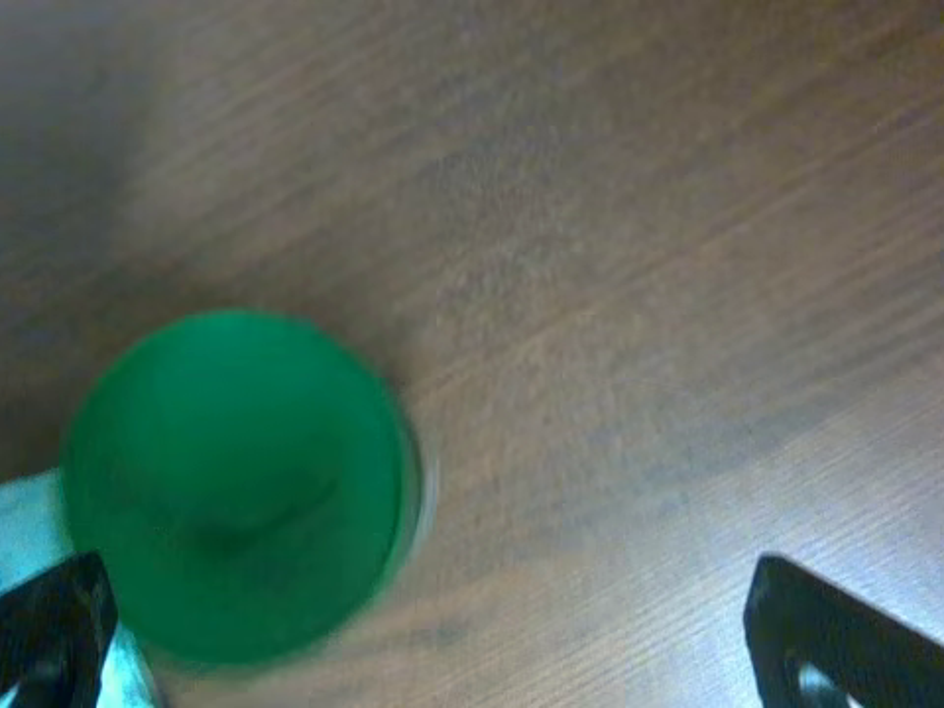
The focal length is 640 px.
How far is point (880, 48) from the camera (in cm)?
20.9
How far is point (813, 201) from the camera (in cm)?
20.2
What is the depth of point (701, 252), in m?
0.202
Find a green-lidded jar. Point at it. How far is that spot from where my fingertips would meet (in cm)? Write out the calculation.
Where the fingertips would meet: at (429, 587), depth ≈ 9.5 cm
Green-lidded jar: at (242, 474), depth ≈ 11.5 cm
Ahead = object depth - fingertip depth = 11.5 - 9.5 = 2.0 cm
Right of the fingertips ≈ -3.4 cm
Down from the fingertips ≈ -1.3 cm
Distance = √(ahead² + right² + down²) = √(2.0² + (-3.4)² + (-1.3)²) = 4.2 cm
